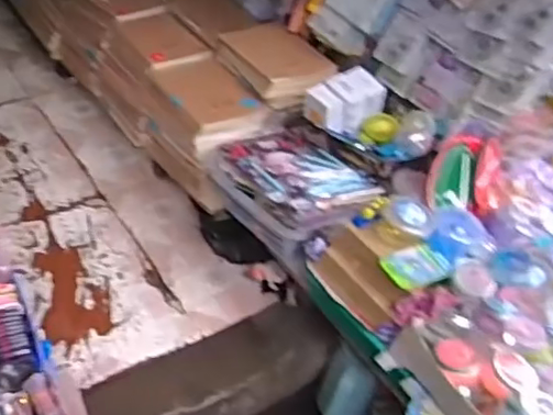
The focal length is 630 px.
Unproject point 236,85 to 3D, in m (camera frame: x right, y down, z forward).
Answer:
(-0.103, -0.310, 1.593)

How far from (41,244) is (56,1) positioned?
2.656 ft

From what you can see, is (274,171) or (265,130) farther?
(265,130)

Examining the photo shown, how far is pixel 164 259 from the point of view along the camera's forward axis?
1.624 m

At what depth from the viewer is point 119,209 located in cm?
169.0

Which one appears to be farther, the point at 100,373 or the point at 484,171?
the point at 484,171

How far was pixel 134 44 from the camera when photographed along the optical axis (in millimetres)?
1654

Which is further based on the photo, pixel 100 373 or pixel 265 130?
pixel 265 130

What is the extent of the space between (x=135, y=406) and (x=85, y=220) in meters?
0.518

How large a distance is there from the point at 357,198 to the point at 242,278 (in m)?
0.408

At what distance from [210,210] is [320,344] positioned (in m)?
0.409

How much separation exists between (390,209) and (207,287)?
0.513 meters

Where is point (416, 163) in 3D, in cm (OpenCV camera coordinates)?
(28.8, -10.2, 146.7)

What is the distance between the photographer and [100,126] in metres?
1.909

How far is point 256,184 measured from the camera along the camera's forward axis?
138.5 centimetres

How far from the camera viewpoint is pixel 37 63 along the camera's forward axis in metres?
2.073

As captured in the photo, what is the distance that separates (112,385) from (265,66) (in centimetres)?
84.7

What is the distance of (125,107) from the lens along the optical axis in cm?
174.7

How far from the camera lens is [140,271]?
62.36 inches

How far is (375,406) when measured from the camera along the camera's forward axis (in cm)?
146.5

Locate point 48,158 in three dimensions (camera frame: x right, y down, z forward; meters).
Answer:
(-0.657, -0.137, 1.740)
